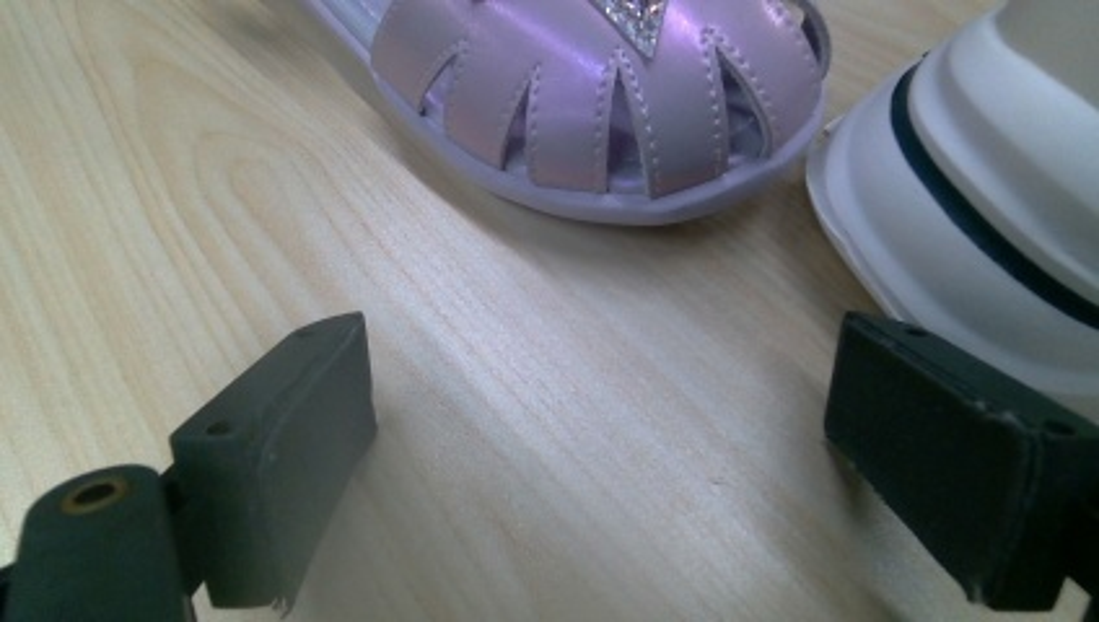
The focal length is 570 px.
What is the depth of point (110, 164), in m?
0.13
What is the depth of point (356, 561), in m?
0.09
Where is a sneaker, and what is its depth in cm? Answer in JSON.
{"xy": [983, 169], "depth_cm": 8.1}
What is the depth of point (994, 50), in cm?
8.4
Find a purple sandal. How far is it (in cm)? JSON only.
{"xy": [597, 104], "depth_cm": 9.8}
